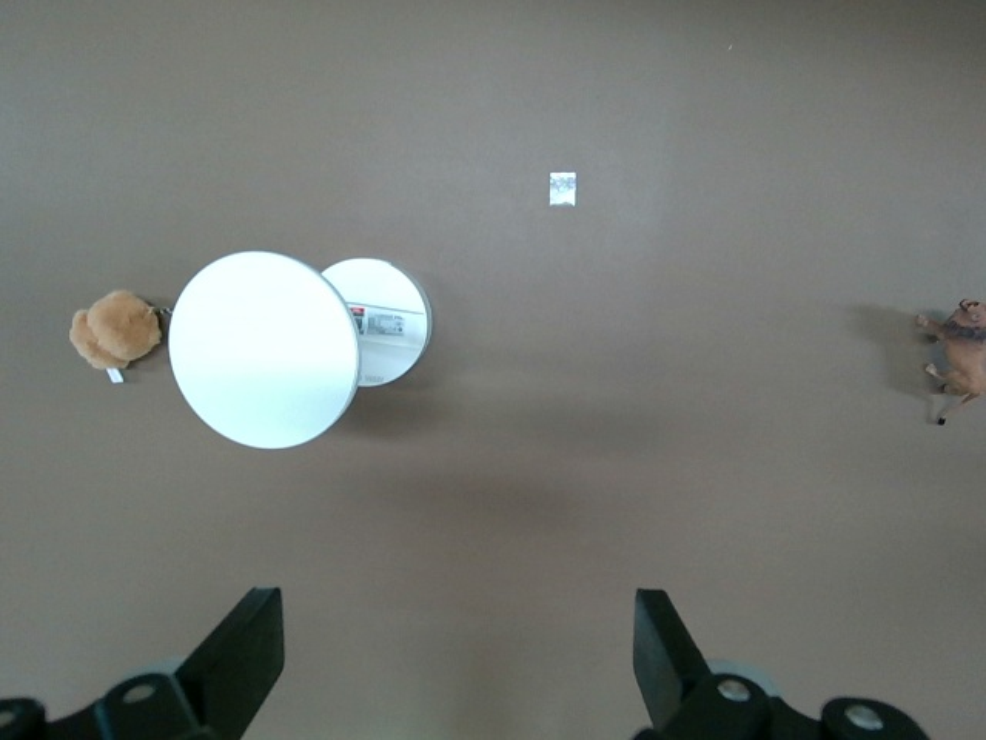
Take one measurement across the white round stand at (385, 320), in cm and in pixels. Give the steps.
Real size ≈ 11.0 cm
Edge pixels: (365, 259), (404, 374)
Size in the image = √((404 − 365)² + (374 − 259)²) = 121 px
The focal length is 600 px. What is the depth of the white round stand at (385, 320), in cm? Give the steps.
Distance = focal length × real size ÷ size in the image = 600 × 11.0 ÷ 121 = 54.5 cm
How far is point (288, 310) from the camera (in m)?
0.34
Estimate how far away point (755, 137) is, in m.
0.55
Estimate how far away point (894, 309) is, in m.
0.57
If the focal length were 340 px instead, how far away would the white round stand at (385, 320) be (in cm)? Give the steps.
Distance = focal length × real size ÷ size in the image = 340 × 11.0 ÷ 121 = 30.9 cm
